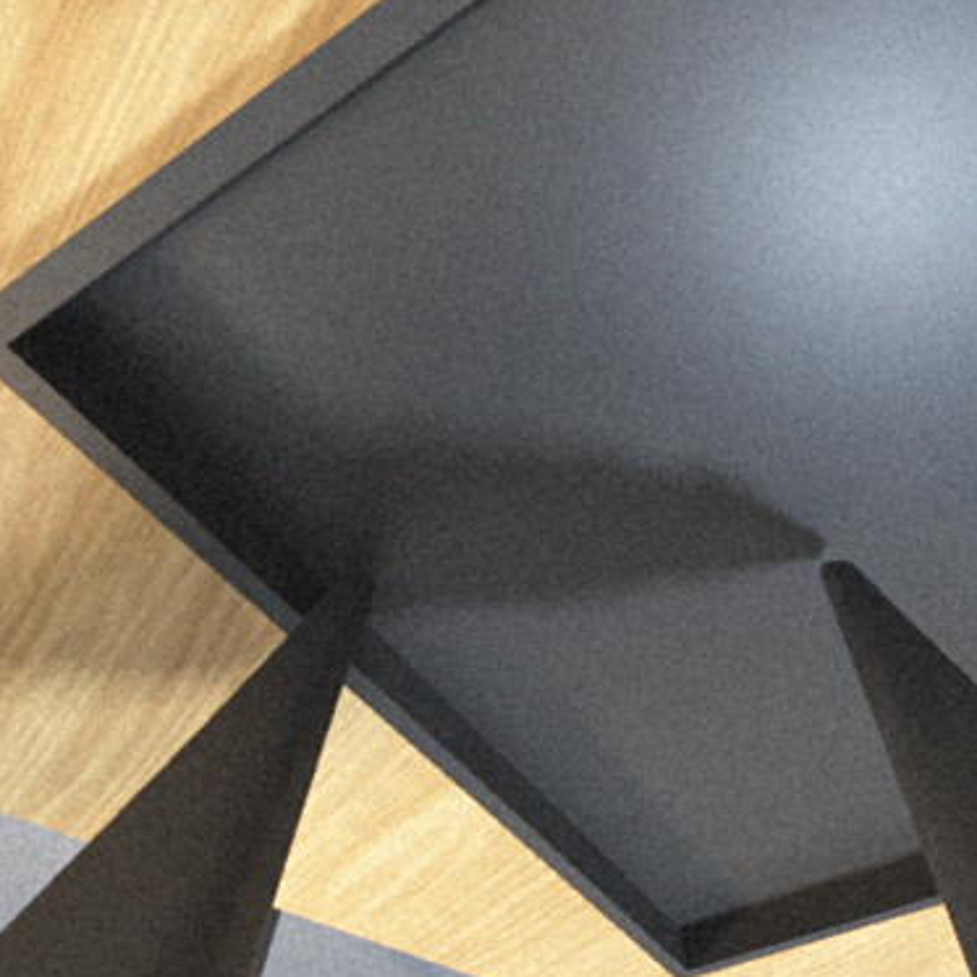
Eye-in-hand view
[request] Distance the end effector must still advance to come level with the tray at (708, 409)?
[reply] 5mm
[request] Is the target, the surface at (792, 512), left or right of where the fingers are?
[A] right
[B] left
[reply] [A] right
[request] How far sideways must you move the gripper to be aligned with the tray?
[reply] 15mm right
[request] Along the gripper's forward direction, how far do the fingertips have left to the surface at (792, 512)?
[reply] 5mm
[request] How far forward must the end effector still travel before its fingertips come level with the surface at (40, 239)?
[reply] 6mm
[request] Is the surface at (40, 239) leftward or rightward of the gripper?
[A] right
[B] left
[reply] [B] left
